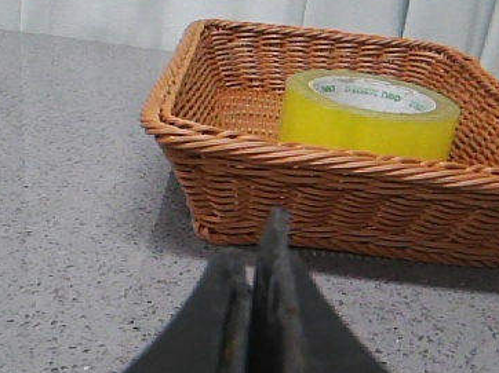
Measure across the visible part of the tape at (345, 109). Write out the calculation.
True size ~ 10.3 cm
Edges: (284, 101), (455, 125)
Apparent size = sqrt((455 - 284)**2 + (125 - 101)**2) = 173 px
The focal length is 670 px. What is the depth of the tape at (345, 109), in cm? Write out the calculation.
Depth = focal length * true size / apparent size = 670 * 10.3 / 173 = 39.9 cm
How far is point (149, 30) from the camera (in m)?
0.775
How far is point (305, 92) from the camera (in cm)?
41.0
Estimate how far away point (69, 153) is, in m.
0.445
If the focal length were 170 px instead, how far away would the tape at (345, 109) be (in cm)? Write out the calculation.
Depth = focal length * true size / apparent size = 170 * 10.3 / 173 = 10.1 cm
